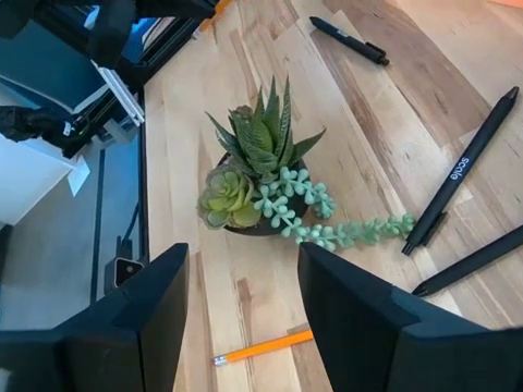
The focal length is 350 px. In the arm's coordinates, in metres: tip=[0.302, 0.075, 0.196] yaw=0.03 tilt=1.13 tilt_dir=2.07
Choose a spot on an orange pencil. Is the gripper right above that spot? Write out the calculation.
Orange pencil: pixel (284, 342)
Spot straight below the gripper: (441, 348)
Gap right in the picture: about -0.117 m
Gap up in the picture: about 0.019 m
Picture right, in the arm's axes = (cos(yaw), sin(yaw)) = (cos(0.03), sin(0.03)) = (1.000, 0.030)
Picture up, in the arm's axes = (-sin(yaw), cos(yaw)) = (-0.030, 1.000)
Move = gap right * picture right + gap up * picture up = -0.117 * (1.000, 0.030) + 0.019 * (-0.030, 1.000) = (-0.118, 0.015) m
New position = tip + move = (0.302, 0.075) + (-0.118, 0.015) = (0.184, 0.090) m
Length of the move = sqrt((-0.118)^2 + 0.015^2) = 0.119 m
Lined up (within 0.02 m)? 0.119 >= 0.02, so no
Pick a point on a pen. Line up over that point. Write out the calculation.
Pen: pixel (432, 218)
Spot straight below the gripper: (441, 348)
Gap right in the picture: about 0.024 m (measured in the arm's xy plane; from this camera angle, the point appears left of the landing spot)
Gap up in the picture: about 0.085 m
Picture right, in the arm's axes = (cos(yaw), sin(yaw)) = (cos(0.03), sin(0.03)) = (1.000, 0.030)
Picture up, in the arm's axes = (-sin(yaw), cos(yaw)) = (-0.030, 1.000)
Move = gap right * picture right + gap up * picture up = 0.024 * (1.000, 0.030) + 0.085 * (-0.030, 1.000) = (0.021, 0.086) m
New position = tip + move = (0.302, 0.075) + (0.021, 0.086) = (0.323, 0.161) m
Length of the move = sqrt(0.021^2 + 0.086^2) = 0.089 m
Lined up already (within 0.02 m)? 0.089 >= 0.02, so no
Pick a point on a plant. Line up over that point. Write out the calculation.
Plant: pixel (259, 147)
Spot straight below the gripper: (441, 348)
Gap right in the picture: about -0.062 m
Gap up in the picture: about 0.145 m
Picture right, in the arm's axes = (cos(yaw), sin(yaw)) = (cos(0.03), sin(0.03)) = (1.000, 0.030)
Picture up, in the arm's axes = (-sin(yaw), cos(yaw)) = (-0.030, 1.000)
Move = gap right * picture right + gap up * picture up = -0.062 * (1.000, 0.030) + 0.145 * (-0.030, 1.000) = (-0.066, 0.143) m
New position = tip + move = (0.302, 0.075) + (-0.066, 0.143) = (0.236, 0.218) m
Length of the move = sqrt((-0.066)^2 + 0.143^2) = 0.157 m
Lined up already (within 0.02 m)? 0.157 >= 0.02, so no
